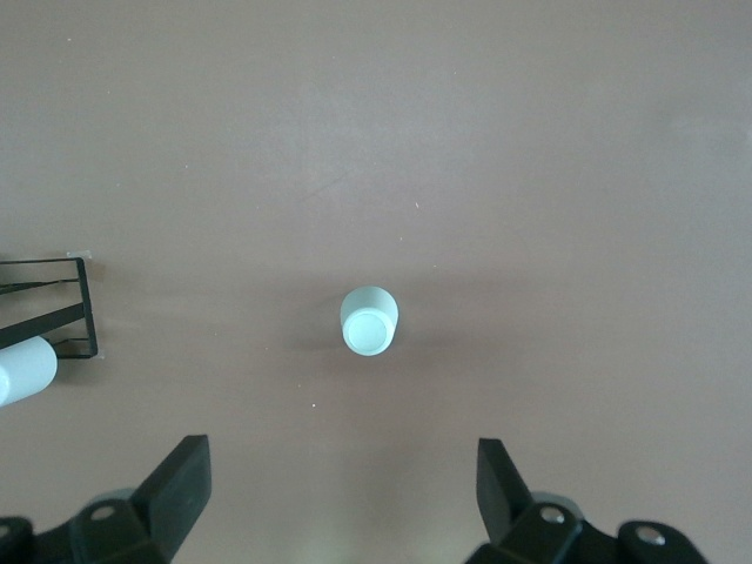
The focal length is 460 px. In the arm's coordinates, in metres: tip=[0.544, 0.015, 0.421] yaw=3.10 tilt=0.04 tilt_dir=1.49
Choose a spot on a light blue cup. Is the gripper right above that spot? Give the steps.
Light blue cup: at (369, 311)
Spot straight below the gripper: (367, 280)
Offset right in the image ≈ 0.003 m
Offset up in the image ≈ -0.023 m
Image right, in the arm's axes = (cos(yaw), sin(yaw)) = (cos(3.10), sin(3.10)) = (-0.999, 0.042)
Image up, in the arm's axes = (-sin(yaw), cos(yaw)) = (-0.042, -0.999)
Move = offset right · image right + offset up · image up = 0.003 · (-0.999, 0.042) + (-0.023) · (-0.042, -0.999) = (-0.002, 0.023) m
New position = tip + move = (0.544, 0.015) + (-0.002, 0.023) = (0.542, 0.038) m
Distance to move = √((-0.002)² + 0.023²) = 0.023 m
Lined up (within 0.02 m)? 0.023 ≥ 0.02, so no
